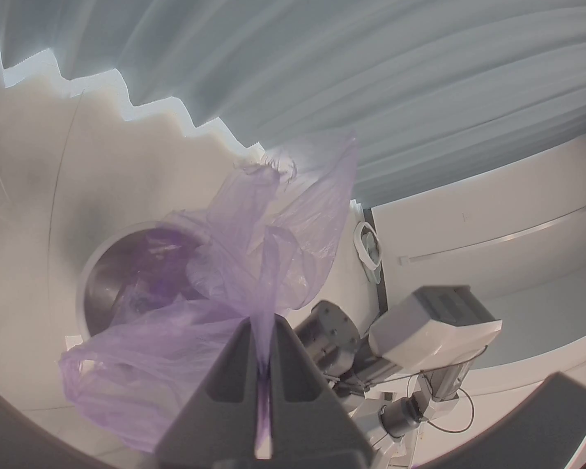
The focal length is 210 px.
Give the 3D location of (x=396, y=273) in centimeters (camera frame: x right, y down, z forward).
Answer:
(97.7, 37.9, 194.2)

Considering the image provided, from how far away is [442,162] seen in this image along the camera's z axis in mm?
1157

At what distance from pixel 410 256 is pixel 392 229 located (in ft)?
0.989

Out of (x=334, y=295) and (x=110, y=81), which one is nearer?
(x=110, y=81)

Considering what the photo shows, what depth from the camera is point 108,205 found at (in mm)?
354

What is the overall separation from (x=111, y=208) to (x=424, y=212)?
2.126m

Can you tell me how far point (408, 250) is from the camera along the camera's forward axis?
187.4 cm

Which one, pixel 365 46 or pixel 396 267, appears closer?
pixel 365 46

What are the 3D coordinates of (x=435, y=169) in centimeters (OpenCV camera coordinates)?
(97.8, -40.4, 127.3)

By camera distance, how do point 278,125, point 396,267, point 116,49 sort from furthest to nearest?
point 396,267, point 278,125, point 116,49

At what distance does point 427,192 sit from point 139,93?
2.101 meters

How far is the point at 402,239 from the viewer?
1895 millimetres

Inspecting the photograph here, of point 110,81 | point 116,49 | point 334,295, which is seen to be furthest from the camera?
point 334,295

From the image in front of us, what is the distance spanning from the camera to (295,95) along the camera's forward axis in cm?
55.1

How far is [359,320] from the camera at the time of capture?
1484 millimetres

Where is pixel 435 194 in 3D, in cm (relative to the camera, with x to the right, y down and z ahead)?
(127.5, -31.9, 171.2)

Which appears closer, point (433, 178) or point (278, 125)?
point (278, 125)

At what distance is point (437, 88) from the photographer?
1.751 feet

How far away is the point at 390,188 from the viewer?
1528mm

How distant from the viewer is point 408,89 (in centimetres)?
56.1

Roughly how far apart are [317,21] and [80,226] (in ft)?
2.150

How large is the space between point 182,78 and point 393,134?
32.93 inches

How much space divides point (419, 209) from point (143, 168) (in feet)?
6.702
